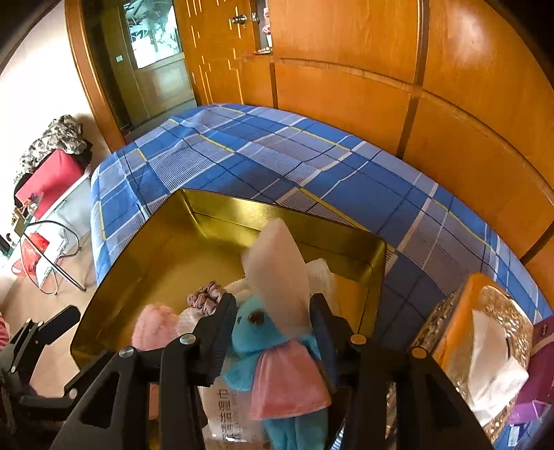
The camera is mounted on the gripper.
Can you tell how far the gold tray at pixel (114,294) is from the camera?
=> 8.1 in
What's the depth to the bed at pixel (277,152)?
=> 14.9 in
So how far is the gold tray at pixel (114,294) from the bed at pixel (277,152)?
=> 14.0 in
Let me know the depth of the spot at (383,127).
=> 13.7 in
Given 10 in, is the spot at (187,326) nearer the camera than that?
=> yes
